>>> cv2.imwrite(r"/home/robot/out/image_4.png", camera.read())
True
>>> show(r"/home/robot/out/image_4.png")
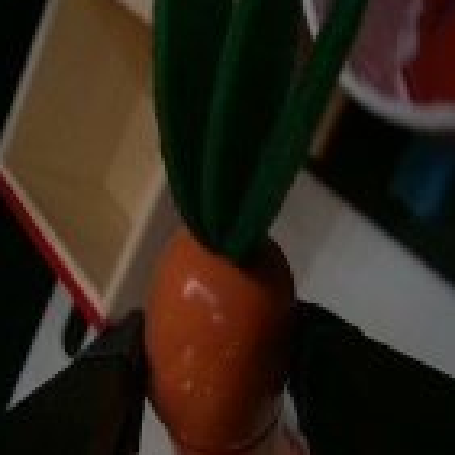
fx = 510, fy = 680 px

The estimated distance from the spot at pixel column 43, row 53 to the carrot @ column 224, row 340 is 25.8 centimeters.
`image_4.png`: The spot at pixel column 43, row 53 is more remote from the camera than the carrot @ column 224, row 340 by 20.8 centimeters.
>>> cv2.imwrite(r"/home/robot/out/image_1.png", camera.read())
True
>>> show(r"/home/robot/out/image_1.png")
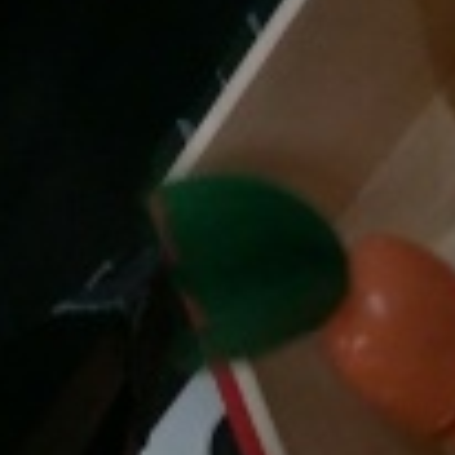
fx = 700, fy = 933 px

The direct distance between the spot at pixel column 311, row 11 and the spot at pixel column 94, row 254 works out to 25.9 centimeters.
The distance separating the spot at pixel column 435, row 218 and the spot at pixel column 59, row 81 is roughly 31.2 centimeters.
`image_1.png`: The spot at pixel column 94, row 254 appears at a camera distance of 45.2 centimeters.
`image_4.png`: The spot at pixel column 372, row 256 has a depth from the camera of 30.1 centimeters.
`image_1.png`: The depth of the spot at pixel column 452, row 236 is 28.4 centimeters.
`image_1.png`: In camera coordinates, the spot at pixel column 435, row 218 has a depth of 29.1 centimeters.
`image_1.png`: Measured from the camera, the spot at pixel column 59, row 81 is 51.0 centimeters away.
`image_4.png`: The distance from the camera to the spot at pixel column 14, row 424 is 8.3 centimeters.
